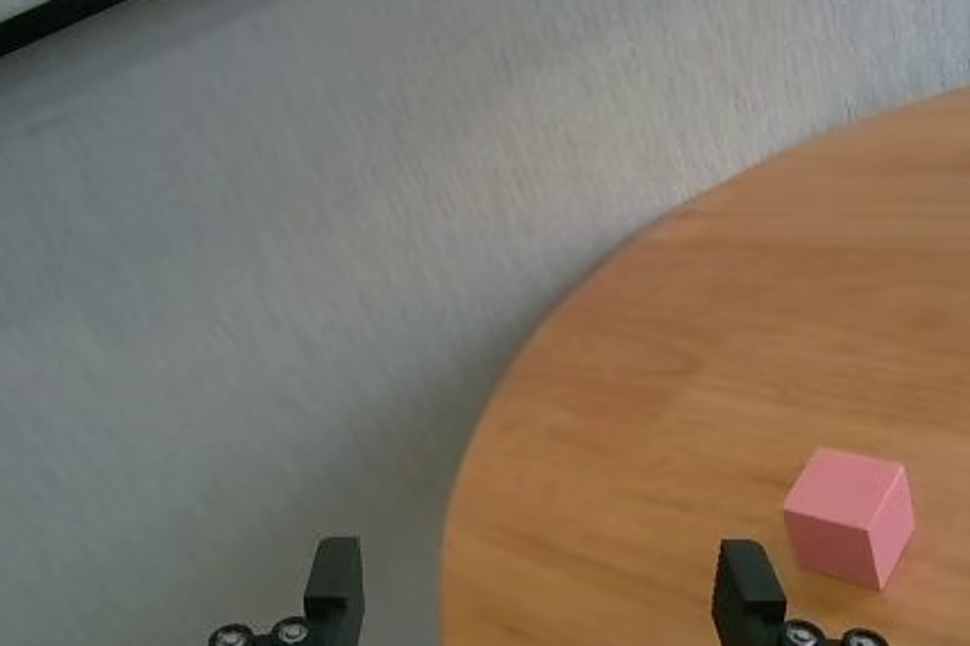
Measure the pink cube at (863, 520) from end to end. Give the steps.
True size: about 4.3 cm
Opposite edges: (785, 500), (910, 532)
Size in pixels = sqrt((910 - 785)^2 + (532 - 500)^2) = 129 px
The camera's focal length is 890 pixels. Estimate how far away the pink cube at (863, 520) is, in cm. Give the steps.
Distance from the camera = focal length * true size / size in pixels = 890 * 4.3 / 129 = 29.7 cm
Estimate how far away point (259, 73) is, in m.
0.455
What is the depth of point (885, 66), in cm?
58.3
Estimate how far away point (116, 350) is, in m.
0.485
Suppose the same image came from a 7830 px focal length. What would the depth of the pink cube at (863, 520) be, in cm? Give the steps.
Distance from the camera = focal length * true size / size in pixels = 7830 * 4.3 / 129 = 261.0 cm
